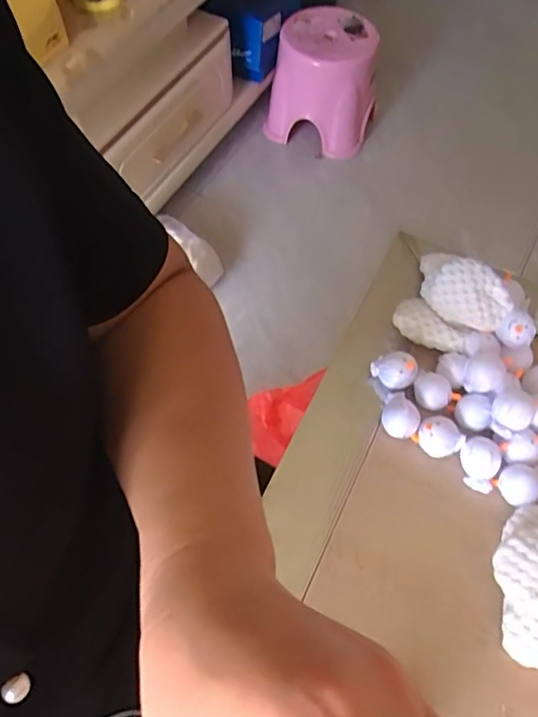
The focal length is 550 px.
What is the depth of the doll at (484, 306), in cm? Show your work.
Edges: (421, 286), (535, 329)
Real size ≈ 8.3 cm
Apparent size = sqrt((535 - 421)^2 + (329 - 286)^2) = 122 px
Distance from the camera = focal length * real size / apparent size = 550 * 8.3 / 122 = 37.4 cm
